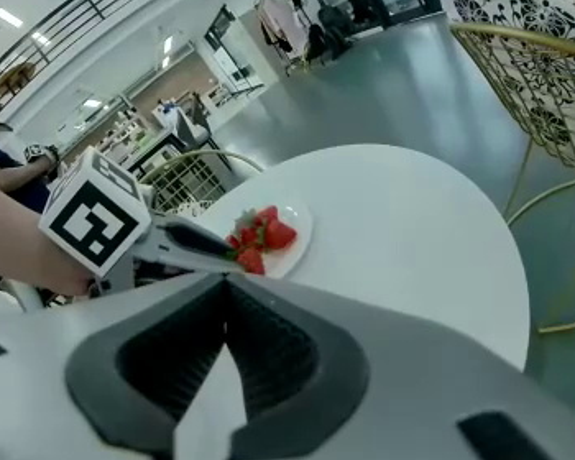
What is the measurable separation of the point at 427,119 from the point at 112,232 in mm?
1892

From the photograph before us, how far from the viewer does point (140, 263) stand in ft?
0.66

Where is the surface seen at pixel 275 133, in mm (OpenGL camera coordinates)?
(-116, 1082, -2688)

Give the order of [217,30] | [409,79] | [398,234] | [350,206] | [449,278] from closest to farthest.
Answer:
1. [449,278]
2. [398,234]
3. [350,206]
4. [409,79]
5. [217,30]

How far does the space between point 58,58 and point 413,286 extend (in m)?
5.00

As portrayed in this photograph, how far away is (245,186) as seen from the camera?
1.622ft

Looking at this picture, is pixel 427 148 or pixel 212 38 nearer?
pixel 427 148

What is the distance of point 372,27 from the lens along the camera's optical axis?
2.99 metres

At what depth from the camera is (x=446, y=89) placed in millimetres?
1544

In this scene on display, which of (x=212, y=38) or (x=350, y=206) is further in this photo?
(x=212, y=38)

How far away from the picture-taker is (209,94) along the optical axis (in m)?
4.34

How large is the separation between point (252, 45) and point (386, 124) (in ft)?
11.97

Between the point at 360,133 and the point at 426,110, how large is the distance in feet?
1.68

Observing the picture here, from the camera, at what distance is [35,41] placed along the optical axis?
6.417ft

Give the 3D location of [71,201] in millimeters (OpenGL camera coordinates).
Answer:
(-157, 12, -140)

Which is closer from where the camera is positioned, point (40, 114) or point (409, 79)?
point (409, 79)

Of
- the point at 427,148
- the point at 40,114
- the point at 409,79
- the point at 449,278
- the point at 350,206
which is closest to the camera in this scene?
the point at 449,278

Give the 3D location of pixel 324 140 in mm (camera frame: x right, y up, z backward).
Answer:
(339, 752, -2069)

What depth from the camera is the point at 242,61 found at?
4.14 metres

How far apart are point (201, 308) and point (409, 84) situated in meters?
2.40

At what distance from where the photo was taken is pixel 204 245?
28.0 cm

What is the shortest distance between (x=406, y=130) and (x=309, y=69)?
2.76 m

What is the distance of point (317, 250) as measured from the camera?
294mm
